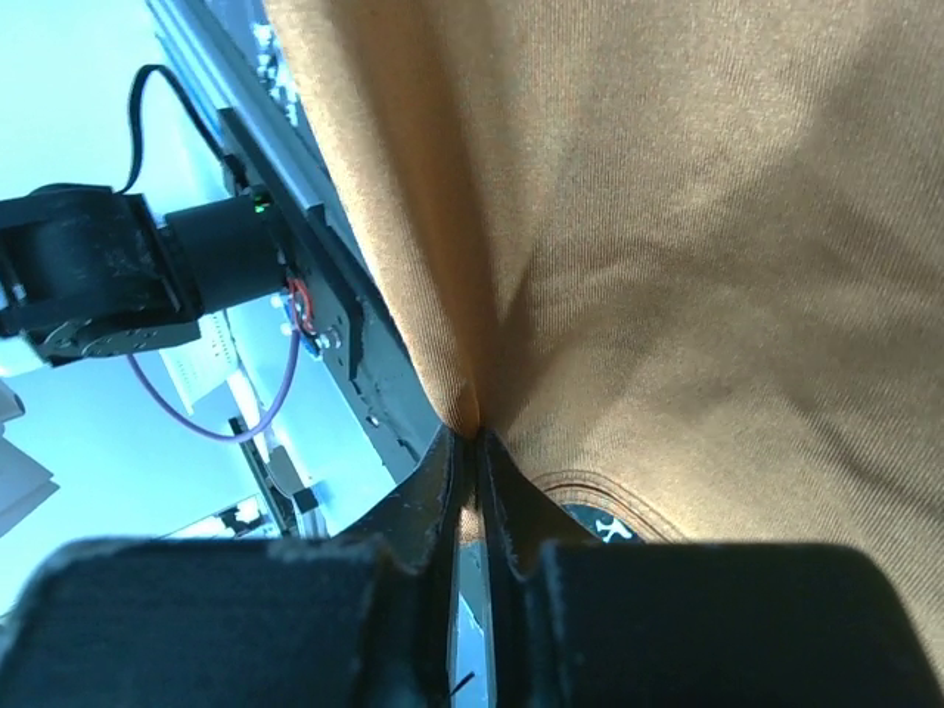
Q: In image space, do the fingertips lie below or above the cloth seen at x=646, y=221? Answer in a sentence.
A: The fingertips appear below the cloth seen at x=646, y=221 in the photo.
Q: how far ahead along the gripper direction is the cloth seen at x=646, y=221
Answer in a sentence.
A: Along where the gripper points, the separation between its tips and the cloth seen at x=646, y=221 is 0.037 meters.
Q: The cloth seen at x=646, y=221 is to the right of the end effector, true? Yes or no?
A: yes
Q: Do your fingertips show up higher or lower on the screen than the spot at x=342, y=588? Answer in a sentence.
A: In the 2D image, the fingertips appear higher than the spot at x=342, y=588.
